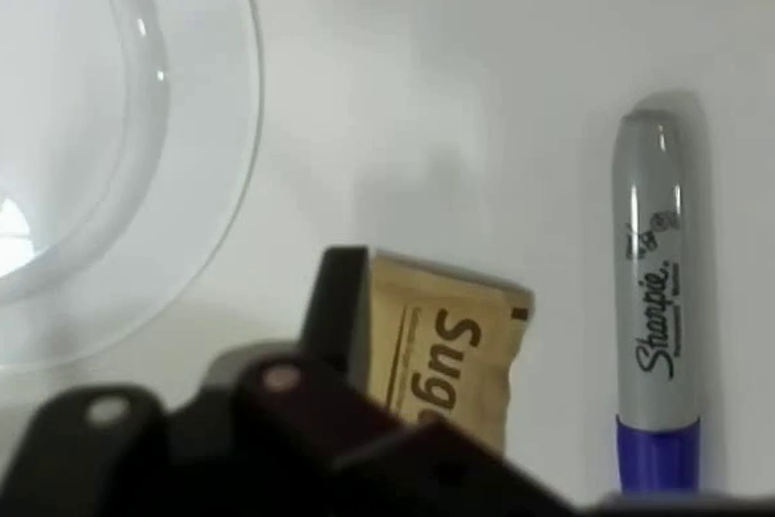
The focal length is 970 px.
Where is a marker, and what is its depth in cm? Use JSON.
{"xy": [659, 410], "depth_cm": 25.1}
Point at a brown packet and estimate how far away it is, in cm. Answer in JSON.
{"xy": [447, 320], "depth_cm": 26.5}
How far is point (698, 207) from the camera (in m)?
0.255
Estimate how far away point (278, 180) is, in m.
0.262
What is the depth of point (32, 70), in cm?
25.5
